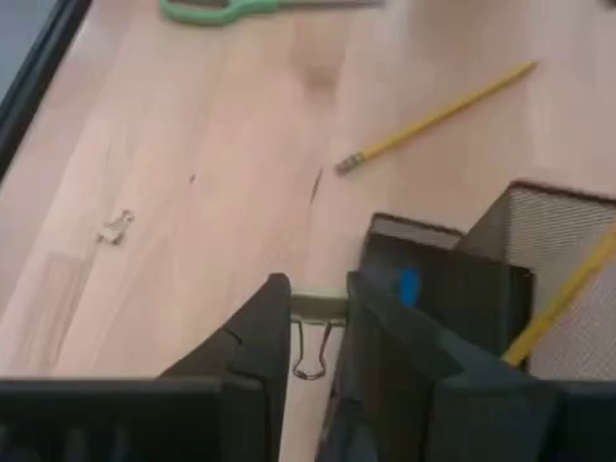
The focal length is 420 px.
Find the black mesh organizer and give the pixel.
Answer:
(489, 268)

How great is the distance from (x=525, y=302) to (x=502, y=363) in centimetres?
20.6

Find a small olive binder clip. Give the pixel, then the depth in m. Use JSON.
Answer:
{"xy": [317, 309], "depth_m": 0.098}

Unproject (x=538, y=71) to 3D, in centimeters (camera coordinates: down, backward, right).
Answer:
(-12.2, -32.5, 17.5)

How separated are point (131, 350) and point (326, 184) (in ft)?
0.55

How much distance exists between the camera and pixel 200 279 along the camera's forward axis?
26.4 cm

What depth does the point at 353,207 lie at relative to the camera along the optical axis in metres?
0.28

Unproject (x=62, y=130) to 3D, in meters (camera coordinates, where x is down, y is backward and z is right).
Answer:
(-0.079, -0.310, -0.191)

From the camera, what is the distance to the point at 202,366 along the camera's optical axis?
0.194 ft

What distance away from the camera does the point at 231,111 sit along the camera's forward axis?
1.030ft

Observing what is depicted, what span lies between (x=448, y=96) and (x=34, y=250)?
0.32 m

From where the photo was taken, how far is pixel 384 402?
80 mm

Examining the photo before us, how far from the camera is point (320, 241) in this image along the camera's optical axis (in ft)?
0.90

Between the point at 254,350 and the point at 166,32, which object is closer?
the point at 254,350

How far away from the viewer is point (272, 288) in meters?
0.09

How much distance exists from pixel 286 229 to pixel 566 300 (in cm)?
15.9

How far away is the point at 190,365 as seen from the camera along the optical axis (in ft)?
0.20

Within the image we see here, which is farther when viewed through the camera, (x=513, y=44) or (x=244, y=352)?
(x=513, y=44)

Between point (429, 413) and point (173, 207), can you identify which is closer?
point (429, 413)
